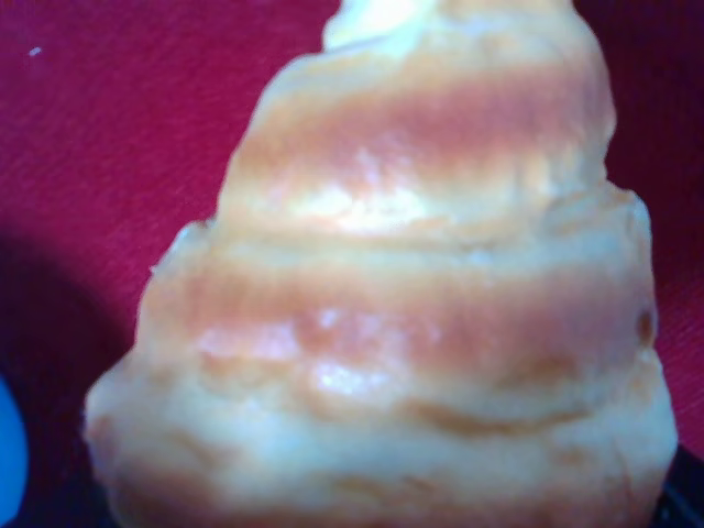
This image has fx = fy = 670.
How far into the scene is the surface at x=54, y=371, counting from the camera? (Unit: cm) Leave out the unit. 19.9
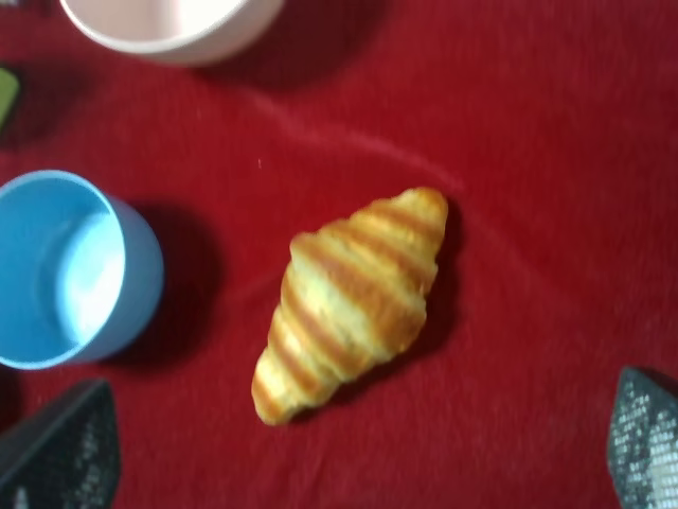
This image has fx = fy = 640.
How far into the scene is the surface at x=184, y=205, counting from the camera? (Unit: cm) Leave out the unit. 41.0
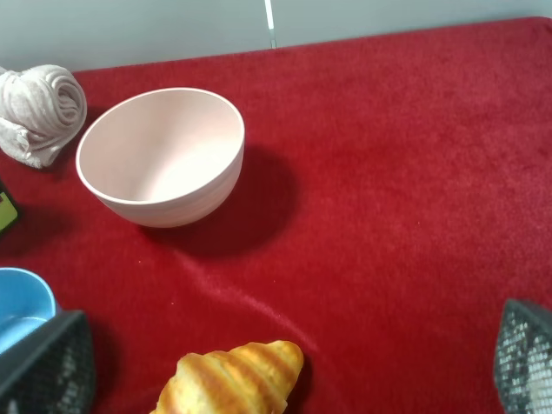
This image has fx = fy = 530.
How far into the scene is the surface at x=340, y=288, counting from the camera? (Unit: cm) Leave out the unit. 43.6
